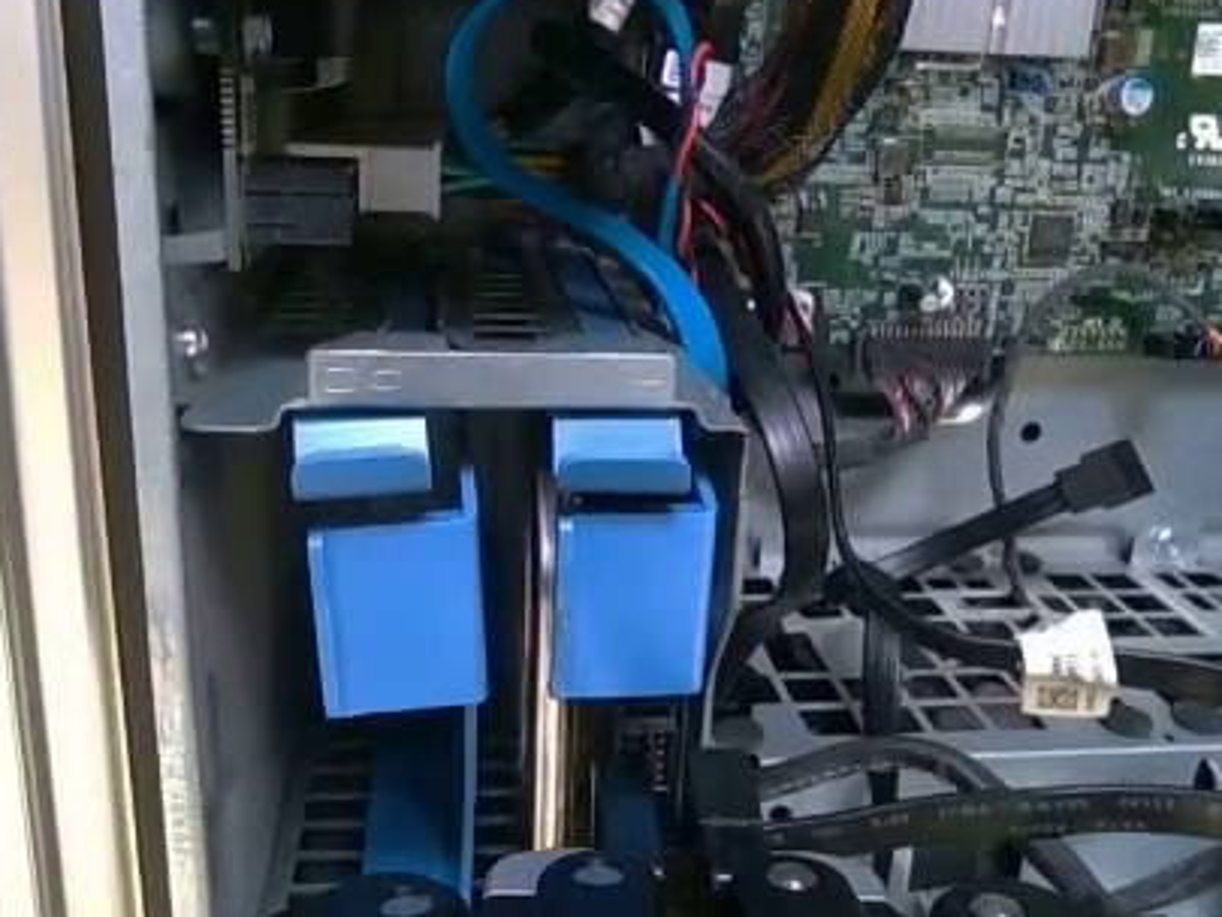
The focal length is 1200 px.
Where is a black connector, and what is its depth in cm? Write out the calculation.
Location: (1108, 478)
Opposite edges: (1059, 496), (1140, 465)
Size in pixels = √((1140 − 1059)² + (496 − 465)²) = 87 px
Actual size ≈ 1.9 cm
Depth = focal length × actual size / size in pixels = 1200 × 1.9 / 87 = 26.2 cm
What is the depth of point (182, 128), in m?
0.134
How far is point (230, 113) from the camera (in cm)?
14.2
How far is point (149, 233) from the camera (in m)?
0.121
